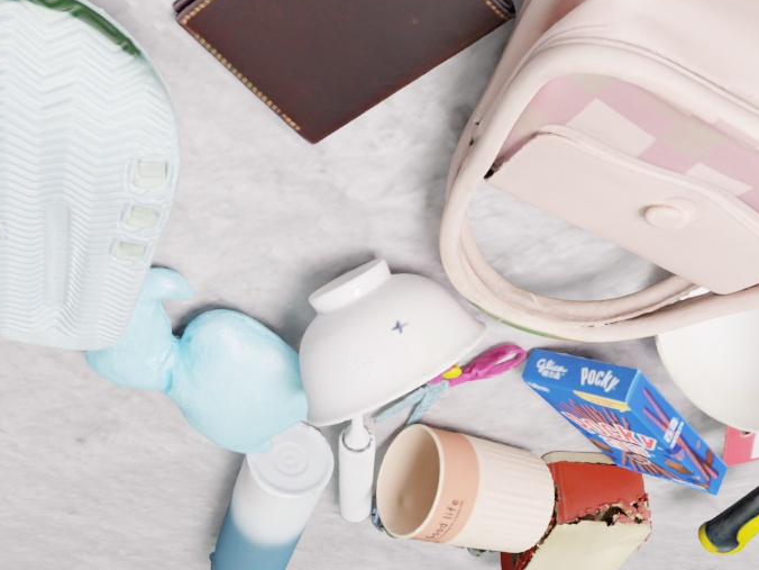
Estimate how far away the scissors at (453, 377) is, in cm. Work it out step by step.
Edge pixels: (379, 421), (517, 345)
Physical span across the line of sight ≈ 10.9 cm
Apparent span = sqrt((517 - 379)^2 + (421 - 345)^2) = 158 px
Focal length ≈ 1030 px
Depth = focal length * physical span / apparent span = 1030 * 10.9 / 158 = 71.1 cm
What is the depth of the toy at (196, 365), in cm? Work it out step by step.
Edge pixels: (131, 315), (304, 419)
Physical span across the line of sight ≈ 12.7 cm
Apparent span = sqrt((304 - 131)^2 + (419 - 315)^2) = 202 px
Depth = focal length * physical span / apparent span = 1030 * 12.7 / 202 = 64.8 cm
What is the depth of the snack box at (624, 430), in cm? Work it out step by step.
Edge pixels: (557, 352), (715, 495)
Physical span across the line of sight ≈ 14.6 cm
Apparent span = sqrt((715 - 557)^2 + (495 - 352)^2) = 213 px
Depth = focal length * physical span / apparent span = 1030 * 14.6 / 213 = 70.6 cm
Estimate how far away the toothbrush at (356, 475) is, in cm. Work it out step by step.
Edge pixels: (356, 416), (356, 523)
Physical span across the line of sight ≈ 7.6 cm
Apparent span = 523 - 416 = 107 px
Depth = focal length * physical span / apparent span = 1030 * 7.6 / 107 = 73.2 cm
